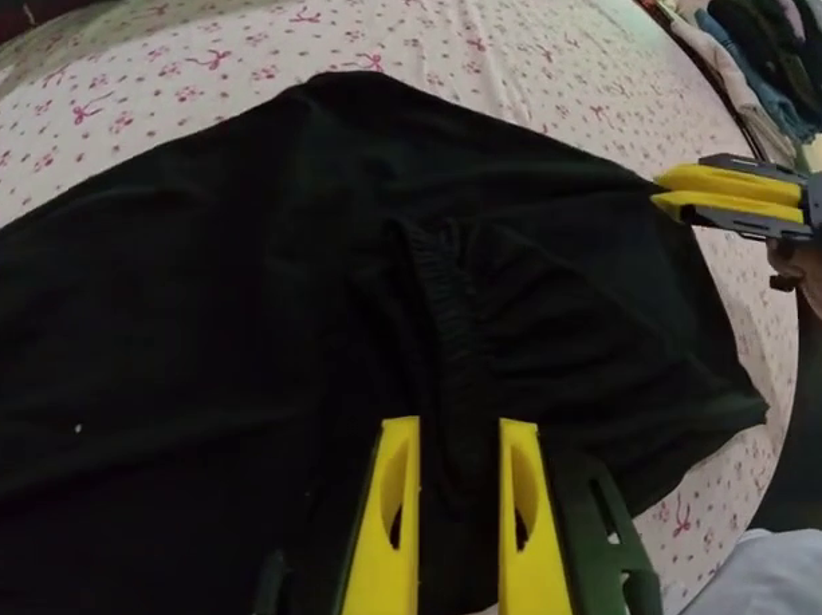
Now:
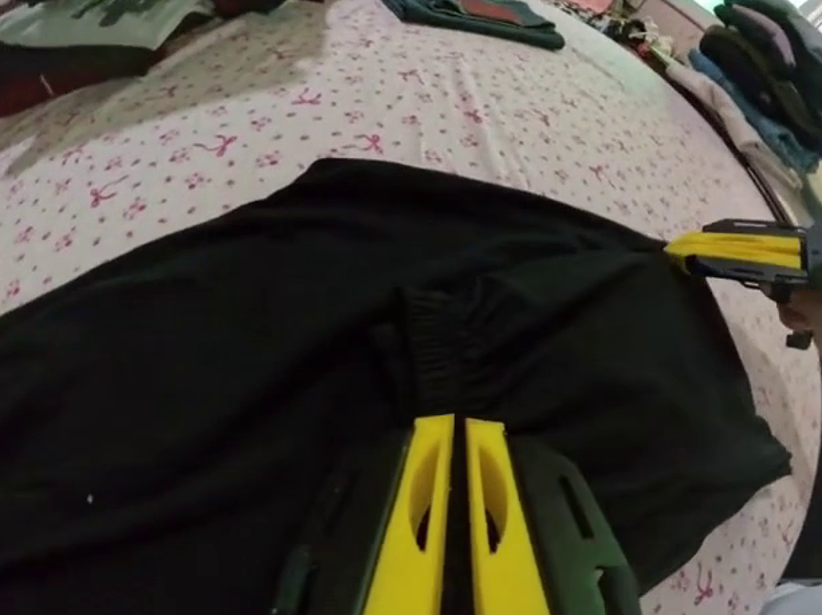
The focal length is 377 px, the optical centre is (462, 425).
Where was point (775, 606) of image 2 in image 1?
[747, 547]
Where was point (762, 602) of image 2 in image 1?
[734, 542]
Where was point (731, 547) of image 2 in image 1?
[708, 485]
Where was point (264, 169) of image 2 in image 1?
[261, 82]
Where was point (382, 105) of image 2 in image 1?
[384, 27]
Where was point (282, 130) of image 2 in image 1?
[279, 46]
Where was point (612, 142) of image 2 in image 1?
[613, 85]
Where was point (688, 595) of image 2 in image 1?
[668, 526]
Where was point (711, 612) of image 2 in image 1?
[688, 546]
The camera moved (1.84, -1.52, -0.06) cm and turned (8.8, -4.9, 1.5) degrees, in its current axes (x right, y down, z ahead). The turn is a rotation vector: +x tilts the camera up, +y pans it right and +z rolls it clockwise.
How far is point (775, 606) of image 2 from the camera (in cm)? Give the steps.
Match in image 1: (747, 547)
Lens distortion: too large to triangulate
Depth ~ 29.1 cm
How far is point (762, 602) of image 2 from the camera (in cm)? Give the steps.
Match in image 1: (734, 542)
Lens distortion: too large to triangulate
Depth ~ 29.5 cm
